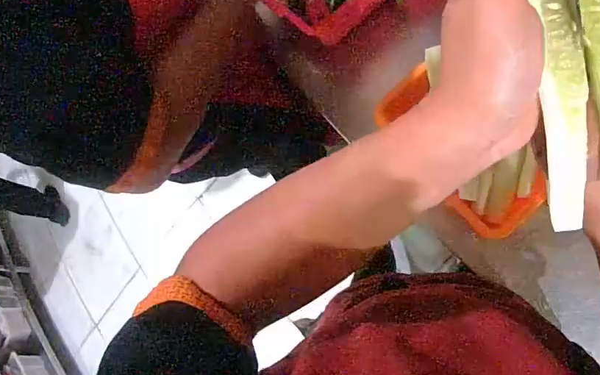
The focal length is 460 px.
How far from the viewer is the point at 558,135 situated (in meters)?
0.212

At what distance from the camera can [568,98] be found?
201 mm

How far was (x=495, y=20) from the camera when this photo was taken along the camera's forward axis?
171 mm

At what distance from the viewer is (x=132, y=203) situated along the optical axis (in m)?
2.082

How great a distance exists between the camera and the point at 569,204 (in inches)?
8.96

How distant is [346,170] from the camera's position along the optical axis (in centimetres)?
25.1

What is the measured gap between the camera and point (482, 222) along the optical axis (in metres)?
0.526

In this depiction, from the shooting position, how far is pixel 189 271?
1.049 ft

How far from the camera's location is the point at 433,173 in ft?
0.727
